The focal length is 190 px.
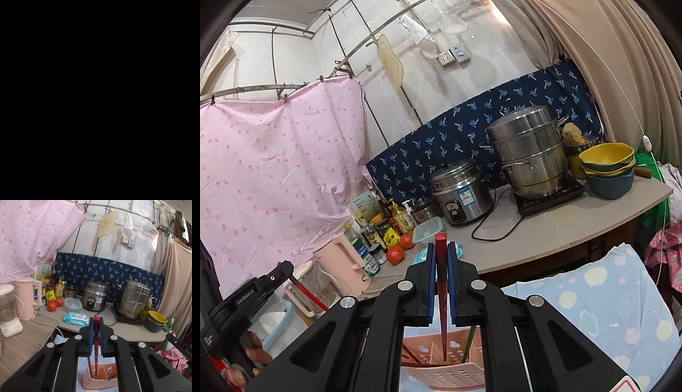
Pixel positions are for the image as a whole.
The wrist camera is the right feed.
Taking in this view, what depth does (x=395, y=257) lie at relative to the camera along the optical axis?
78.2 cm

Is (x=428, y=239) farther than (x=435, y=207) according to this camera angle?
No

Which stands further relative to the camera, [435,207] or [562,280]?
[435,207]

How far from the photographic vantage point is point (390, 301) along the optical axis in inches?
2.48

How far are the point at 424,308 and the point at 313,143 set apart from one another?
1.115 meters

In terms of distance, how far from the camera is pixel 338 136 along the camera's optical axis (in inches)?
36.88

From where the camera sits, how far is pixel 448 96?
38.63 inches

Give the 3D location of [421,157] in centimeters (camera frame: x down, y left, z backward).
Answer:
(-25.9, 11.8, -106.9)

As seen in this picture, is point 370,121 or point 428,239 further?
point 370,121

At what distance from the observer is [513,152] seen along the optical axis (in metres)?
0.596

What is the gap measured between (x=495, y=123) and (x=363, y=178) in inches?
35.53

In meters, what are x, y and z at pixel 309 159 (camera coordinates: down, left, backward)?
(-0.235, 0.730, -0.816)

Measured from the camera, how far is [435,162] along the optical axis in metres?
1.062

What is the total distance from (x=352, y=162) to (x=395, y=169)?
0.278m

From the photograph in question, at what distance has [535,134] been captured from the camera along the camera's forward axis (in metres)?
0.532

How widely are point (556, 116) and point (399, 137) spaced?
37.89 inches

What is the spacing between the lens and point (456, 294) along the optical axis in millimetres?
72

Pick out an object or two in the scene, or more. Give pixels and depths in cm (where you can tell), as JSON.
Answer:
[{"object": "green chopstick", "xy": [469, 344], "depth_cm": 20.9}, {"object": "blue spotted cloth", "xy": [607, 307]}]
